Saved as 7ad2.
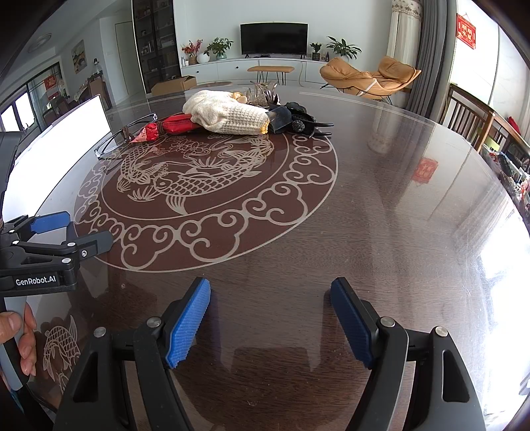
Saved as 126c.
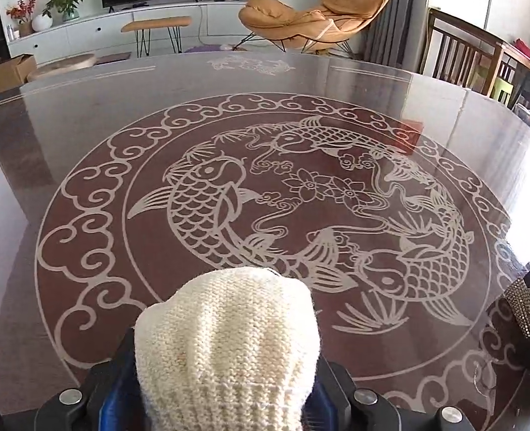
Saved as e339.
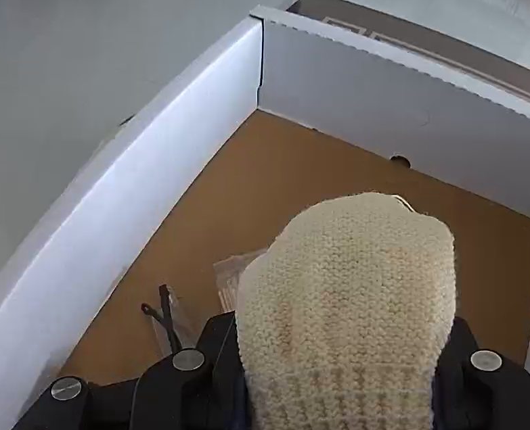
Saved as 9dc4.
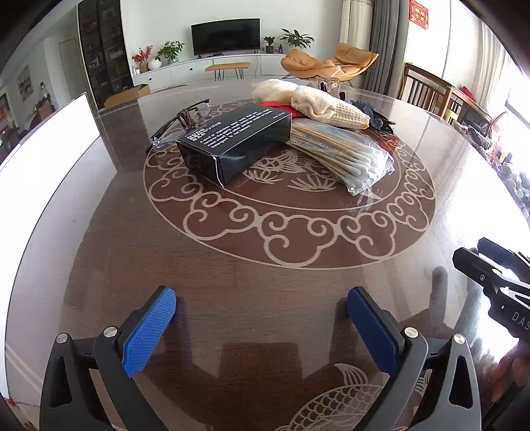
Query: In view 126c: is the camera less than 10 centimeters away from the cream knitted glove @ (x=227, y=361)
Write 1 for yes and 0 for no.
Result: 1
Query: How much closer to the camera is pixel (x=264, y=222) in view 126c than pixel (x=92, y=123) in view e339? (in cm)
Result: 107.8 centimeters
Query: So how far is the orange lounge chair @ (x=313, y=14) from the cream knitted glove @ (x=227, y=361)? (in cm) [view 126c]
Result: 176.1 centimeters
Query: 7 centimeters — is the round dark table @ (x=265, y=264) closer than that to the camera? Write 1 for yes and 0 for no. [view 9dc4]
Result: 0
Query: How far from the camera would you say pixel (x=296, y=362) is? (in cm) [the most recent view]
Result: 9.3 centimeters
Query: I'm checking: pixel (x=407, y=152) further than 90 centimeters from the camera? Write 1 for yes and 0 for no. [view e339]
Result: 0
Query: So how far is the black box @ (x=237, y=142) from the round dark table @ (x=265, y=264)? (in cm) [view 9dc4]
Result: 9.8 centimeters
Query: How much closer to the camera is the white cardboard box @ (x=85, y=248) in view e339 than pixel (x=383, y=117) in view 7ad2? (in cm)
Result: 8.3 centimeters
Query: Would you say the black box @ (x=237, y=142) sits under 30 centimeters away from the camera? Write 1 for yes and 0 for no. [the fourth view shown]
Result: 1
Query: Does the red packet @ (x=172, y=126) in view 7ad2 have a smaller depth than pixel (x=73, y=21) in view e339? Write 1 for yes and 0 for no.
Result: 1
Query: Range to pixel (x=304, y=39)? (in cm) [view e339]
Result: 30.8 centimeters
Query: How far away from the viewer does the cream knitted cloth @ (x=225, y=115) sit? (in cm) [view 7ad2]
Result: 22.1 centimeters
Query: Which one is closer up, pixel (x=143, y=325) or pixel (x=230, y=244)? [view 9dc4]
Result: Pixel (x=143, y=325)
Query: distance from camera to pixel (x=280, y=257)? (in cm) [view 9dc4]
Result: 13.1 centimeters
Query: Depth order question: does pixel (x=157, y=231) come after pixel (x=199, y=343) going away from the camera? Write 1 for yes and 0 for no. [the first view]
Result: 1
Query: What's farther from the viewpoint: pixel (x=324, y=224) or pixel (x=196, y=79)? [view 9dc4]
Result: Pixel (x=196, y=79)
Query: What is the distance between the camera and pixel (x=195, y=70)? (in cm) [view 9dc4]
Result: 198.0 centimeters
